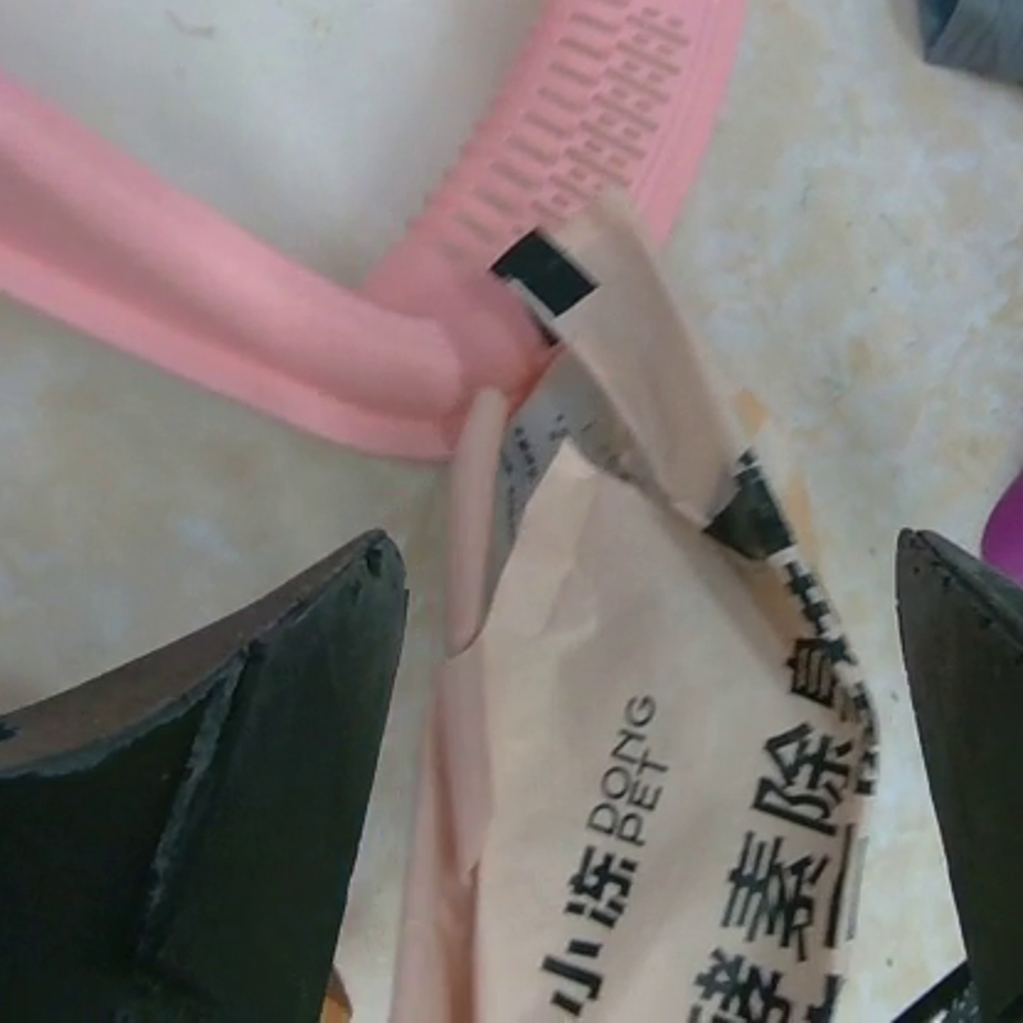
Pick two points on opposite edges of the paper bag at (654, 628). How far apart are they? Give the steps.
Actual size ≈ 9.2 cm
Endpoints: (452, 605), (848, 651)
Size in the image = sqrt((848 - 452)^2 + (651 - 605)^2) = 399 px
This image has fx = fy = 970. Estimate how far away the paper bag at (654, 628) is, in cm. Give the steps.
Depth = focal length * actual size / size in the image = 970 * 9.2 / 399 = 22.4 cm
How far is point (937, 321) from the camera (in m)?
0.504
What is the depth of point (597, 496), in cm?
24.8
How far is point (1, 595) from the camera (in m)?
0.319
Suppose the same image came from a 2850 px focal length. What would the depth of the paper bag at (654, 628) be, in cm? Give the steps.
Depth = focal length * actual size / size in the image = 2850 * 9.2 / 399 = 65.7 cm
